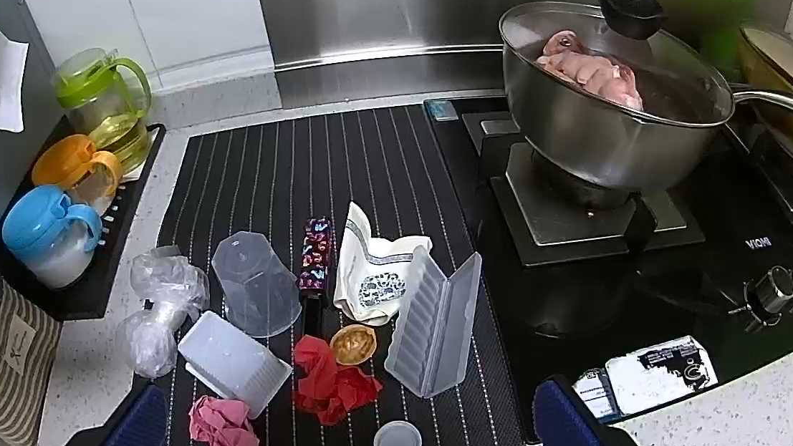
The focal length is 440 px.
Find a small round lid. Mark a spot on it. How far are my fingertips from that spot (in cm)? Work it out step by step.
Where the fingertips would meet: pixel (349, 381), depth ≈ 12.9 cm
Small round lid: pixel (398, 444), depth ≈ 28.4 cm
Forward = object depth − fingertip depth = 28.4 − 12.9 = 15.5 cm
Right of the fingertips ≈ 3.5 cm
Down from the fingertips ≈ 9.1 cm
Total distance = √(forward² + right² + down²) = √(15.5² + 3.5² + 9.1²) = 18.3 cm
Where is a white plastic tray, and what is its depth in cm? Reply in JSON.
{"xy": [233, 362], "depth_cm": 30.0}
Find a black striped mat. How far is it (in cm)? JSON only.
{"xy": [319, 154], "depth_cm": 48.5}
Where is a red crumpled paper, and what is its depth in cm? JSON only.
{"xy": [334, 376], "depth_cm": 28.3}
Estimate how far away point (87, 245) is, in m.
0.40
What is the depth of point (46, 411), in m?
0.32
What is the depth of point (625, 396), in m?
0.28
